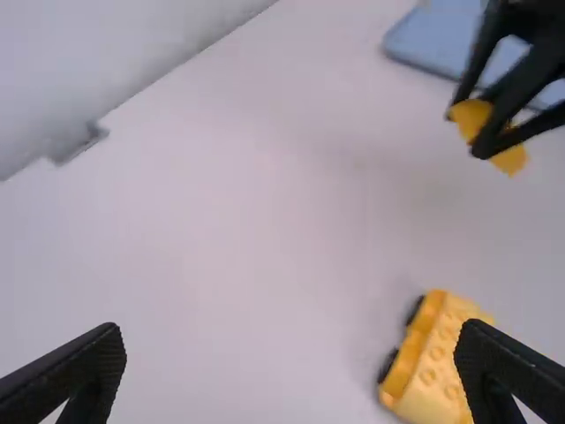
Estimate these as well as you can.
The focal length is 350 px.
Does the camera see the yellow block at <469, 117> at a greater distance than the surface at <46, 202>? (yes/no)
no
How far away does the surface at <551, 67> sit from the point where this was shot? I need it in millimeters. Number only.
156
What's the spatial distance between the yellow block at <469, 117> and the surface at <46, 202>? I need it in millimeters. Number only.
370
Based on this photo, what's the distance between the surface at <551, 67> and the surface at <371, 285>? I need it in millimeters. Number only.
188
Depth to the surface at <410, 292>, please. I need it in millimeters. Number only.
283
